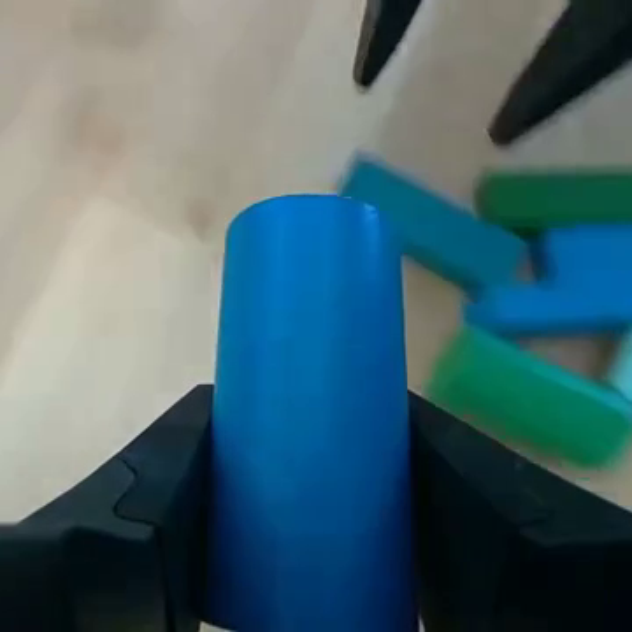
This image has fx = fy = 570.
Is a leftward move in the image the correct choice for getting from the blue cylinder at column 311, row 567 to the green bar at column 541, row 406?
No

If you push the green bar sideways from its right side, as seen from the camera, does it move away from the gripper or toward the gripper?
Toward the gripper

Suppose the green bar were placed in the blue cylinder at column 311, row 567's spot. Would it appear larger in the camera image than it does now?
Yes

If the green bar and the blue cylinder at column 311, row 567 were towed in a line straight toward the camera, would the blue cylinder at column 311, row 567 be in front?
Yes

